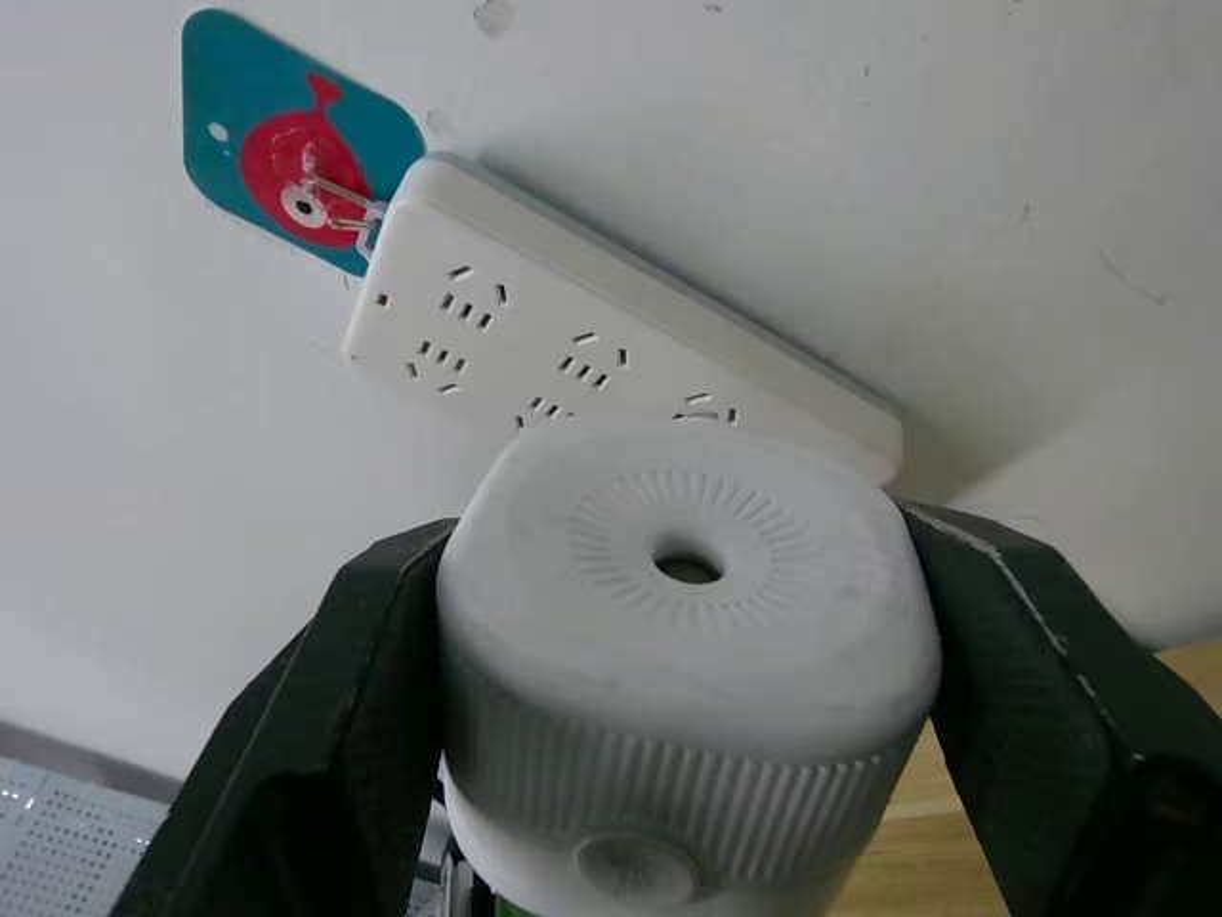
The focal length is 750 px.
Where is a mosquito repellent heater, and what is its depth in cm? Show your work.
Location: (690, 639)
Edge pixels: (445, 667), (938, 667)
Size in pixels = 938 − 445 = 493 px
True size ≈ 5.0 cm
Distance from the camera = focal length × true size / size in pixels = 750 × 5.0 / 493 = 7.6 cm
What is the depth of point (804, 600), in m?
0.079
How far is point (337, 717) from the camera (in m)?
0.060
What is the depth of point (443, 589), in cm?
8.0
